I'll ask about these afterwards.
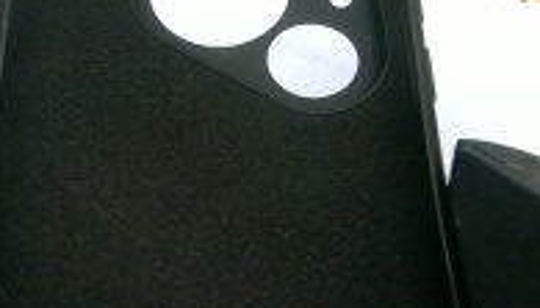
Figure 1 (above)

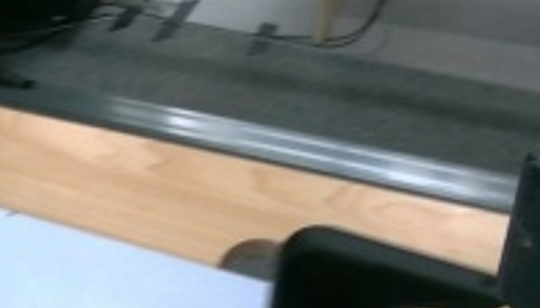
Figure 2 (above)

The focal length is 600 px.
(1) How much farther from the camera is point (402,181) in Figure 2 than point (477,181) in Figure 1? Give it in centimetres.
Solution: 121.3 cm
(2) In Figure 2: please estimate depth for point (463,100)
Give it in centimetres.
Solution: approx. 149.4 cm
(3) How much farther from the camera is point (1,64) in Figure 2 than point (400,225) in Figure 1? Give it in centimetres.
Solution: 135.9 cm
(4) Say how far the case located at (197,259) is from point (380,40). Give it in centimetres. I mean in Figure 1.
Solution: approx. 5.0 cm
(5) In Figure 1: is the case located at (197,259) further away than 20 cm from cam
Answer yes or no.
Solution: no
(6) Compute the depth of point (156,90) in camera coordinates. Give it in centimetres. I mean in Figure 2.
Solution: approx. 148.0 cm
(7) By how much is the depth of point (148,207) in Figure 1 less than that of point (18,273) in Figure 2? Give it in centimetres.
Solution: 23.3 cm
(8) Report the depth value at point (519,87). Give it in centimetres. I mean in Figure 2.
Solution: approx. 153.9 cm
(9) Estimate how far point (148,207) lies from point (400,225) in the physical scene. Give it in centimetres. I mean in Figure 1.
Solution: approx. 3.7 cm
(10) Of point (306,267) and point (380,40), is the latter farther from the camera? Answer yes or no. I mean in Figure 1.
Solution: yes
